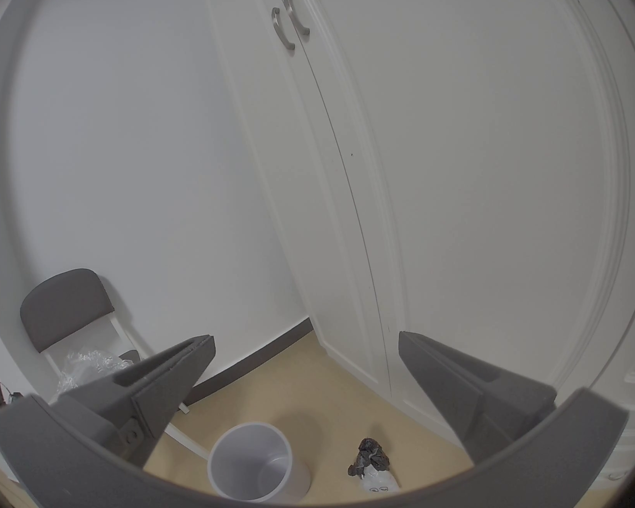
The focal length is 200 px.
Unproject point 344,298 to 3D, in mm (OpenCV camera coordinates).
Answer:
(69, 113, 506)

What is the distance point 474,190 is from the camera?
0.177m

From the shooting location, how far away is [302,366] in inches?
34.72

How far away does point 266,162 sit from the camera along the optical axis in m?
0.507

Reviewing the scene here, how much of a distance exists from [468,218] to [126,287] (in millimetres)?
980

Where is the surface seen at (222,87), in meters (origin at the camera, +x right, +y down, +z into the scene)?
(-0.401, -0.711, 0.624)

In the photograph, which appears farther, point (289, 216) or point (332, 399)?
point (332, 399)

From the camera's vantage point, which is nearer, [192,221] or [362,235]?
[362,235]

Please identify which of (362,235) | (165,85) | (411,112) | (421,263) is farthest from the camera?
(165,85)

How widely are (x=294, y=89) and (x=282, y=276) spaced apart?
2.572 feet

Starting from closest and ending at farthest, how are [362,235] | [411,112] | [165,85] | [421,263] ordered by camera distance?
[411,112]
[421,263]
[362,235]
[165,85]

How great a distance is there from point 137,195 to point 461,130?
89.8cm

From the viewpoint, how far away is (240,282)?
833mm

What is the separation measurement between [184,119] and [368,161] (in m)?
0.778

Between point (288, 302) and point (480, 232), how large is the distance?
90.8cm

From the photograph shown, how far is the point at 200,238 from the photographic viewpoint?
2.330ft

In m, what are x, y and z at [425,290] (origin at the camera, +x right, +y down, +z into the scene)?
(0.169, 0.059, 0.291)

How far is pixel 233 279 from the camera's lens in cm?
81.3

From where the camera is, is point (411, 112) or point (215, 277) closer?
point (411, 112)

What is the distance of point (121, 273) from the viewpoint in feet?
1.786

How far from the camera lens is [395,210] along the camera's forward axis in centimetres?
27.3

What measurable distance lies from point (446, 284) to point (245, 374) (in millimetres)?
1014

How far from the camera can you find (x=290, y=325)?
3.340ft
